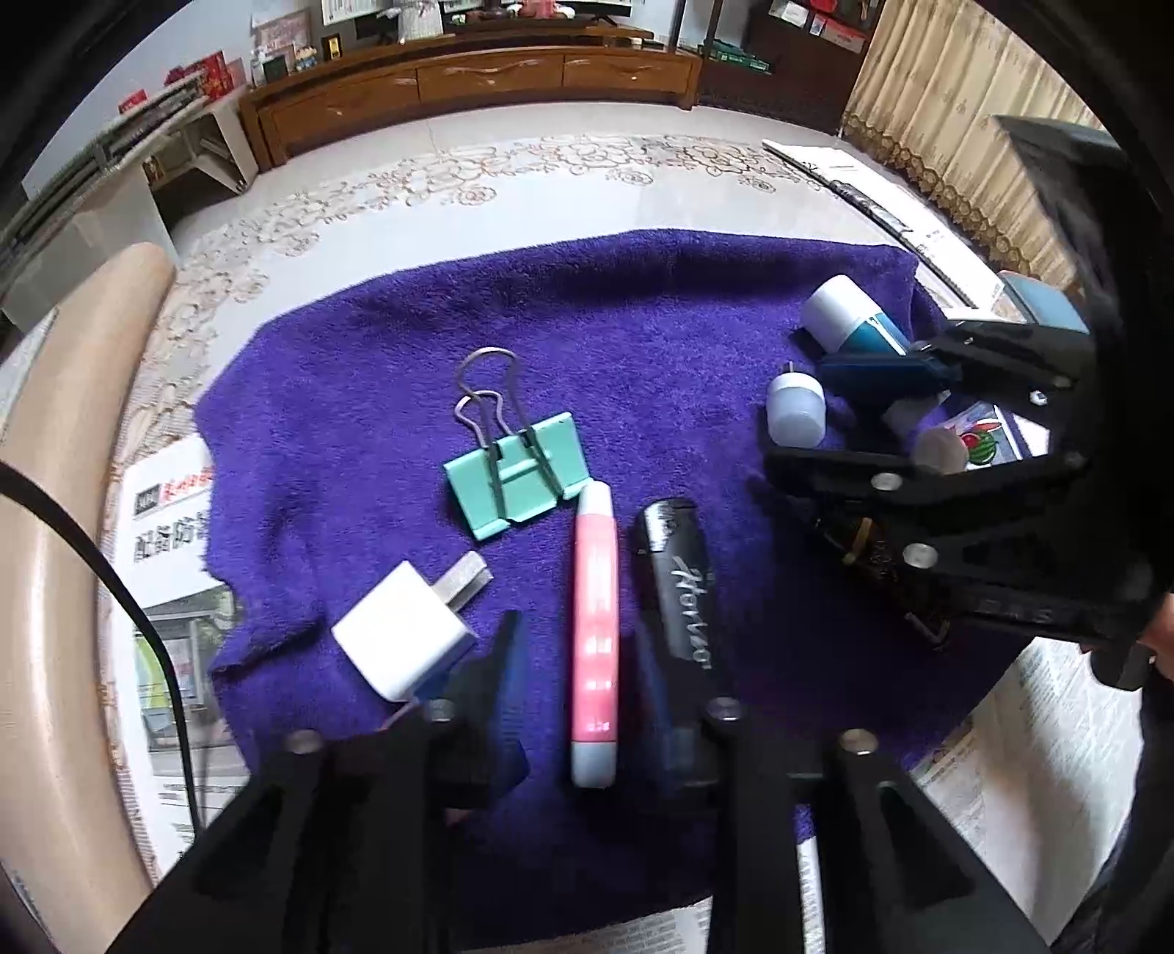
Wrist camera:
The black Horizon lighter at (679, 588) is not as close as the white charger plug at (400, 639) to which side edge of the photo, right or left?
left
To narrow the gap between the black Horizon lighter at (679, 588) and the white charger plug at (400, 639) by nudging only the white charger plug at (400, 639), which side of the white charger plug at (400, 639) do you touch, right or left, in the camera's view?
left
